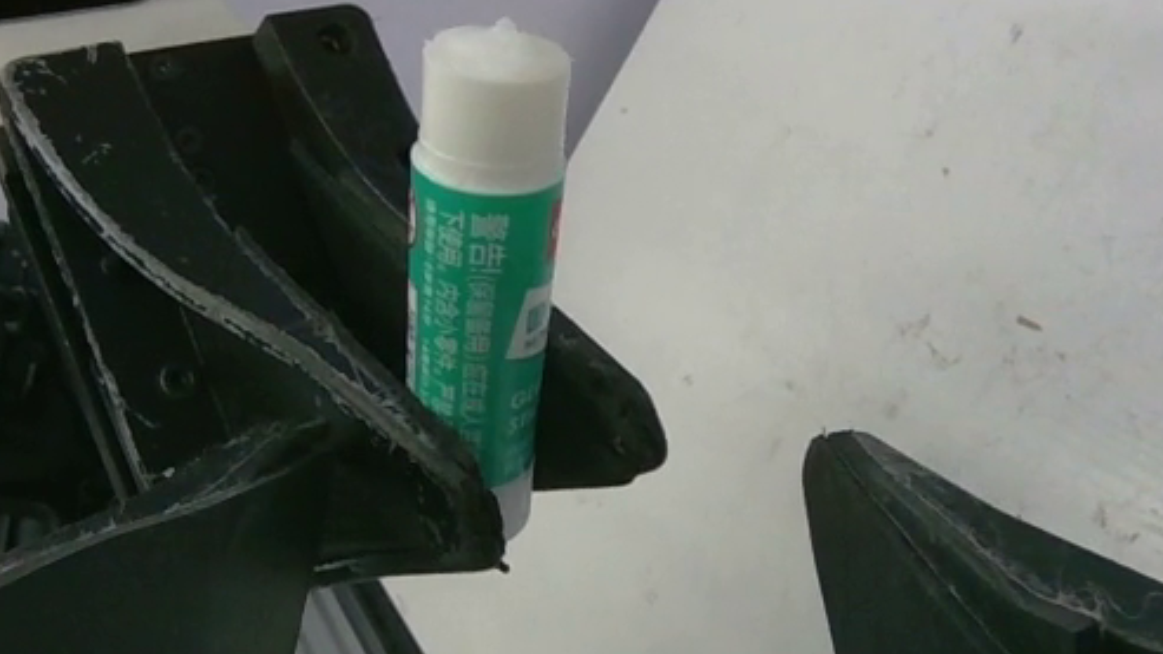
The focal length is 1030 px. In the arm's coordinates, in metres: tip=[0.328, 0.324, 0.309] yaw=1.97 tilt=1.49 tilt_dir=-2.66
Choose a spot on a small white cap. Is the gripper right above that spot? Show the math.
Small white cap: at (496, 67)
Spot straight below the gripper: (561, 449)
Gap right in the image ≈ 0.032 m (measured parallel to the ground, though from here the point appears left of the landing spot)
Gap up in the image ≈ 0.024 m
Image right, in the arm's axes = (cos(yaw), sin(yaw)) = (cos(1.97), sin(1.97)) = (-0.389, 0.921)
Image up, in the arm's axes = (-sin(yaw), cos(yaw)) = (-0.921, -0.389)
Move = gap right * image right + gap up * image up = 0.032 * (-0.389, 0.921) + 0.024 * (-0.921, -0.389) = (-0.035, 0.020) m
Goal = tip + move = (0.328, 0.324) + (-0.035, 0.020) = (0.293, 0.344) m
Distance to move = sqrt((-0.035)^2 + 0.020^2) = 0.040 m
Lined up (within 0.02 m)? 0.040 >= 0.02, so no
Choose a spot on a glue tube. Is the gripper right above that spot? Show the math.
Glue tube: at (489, 161)
Spot straight below the gripper: (561, 449)
Gap right in the image ≈ 0.025 m (measured parallel to the ground, though from here the point appears left of the landing spot)
Gap up in the image ≈ 0.016 m
Image right, in the arm's axes = (cos(yaw), sin(yaw)) = (cos(1.97), sin(1.97)) = (-0.389, 0.921)
Image up, in the arm's axes = (-sin(yaw), cos(yaw)) = (-0.921, -0.389)
Move = gap right * image right + gap up * image up = 0.025 * (-0.389, 0.921) + 0.016 * (-0.921, -0.389) = (-0.024, 0.017) m
Goal = tip + move = (0.328, 0.324) + (-0.024, 0.017) = (0.304, 0.341) m
Distance to move = sqrt((-0.024)^2 + 0.017^2) = 0.029 m
Lined up (within 0.02 m)? 0.029 >= 0.02, so no
